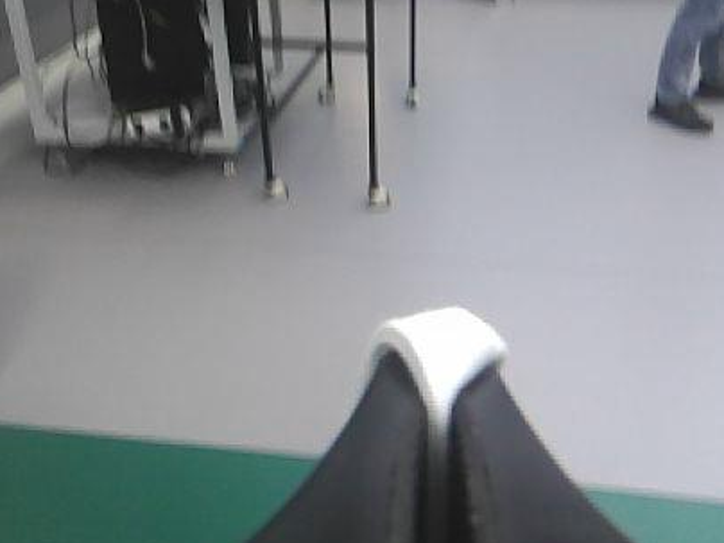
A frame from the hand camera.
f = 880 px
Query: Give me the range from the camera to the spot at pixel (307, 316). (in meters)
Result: 2.40
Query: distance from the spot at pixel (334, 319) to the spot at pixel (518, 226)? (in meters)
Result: 0.73
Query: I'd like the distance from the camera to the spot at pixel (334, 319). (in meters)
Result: 2.39
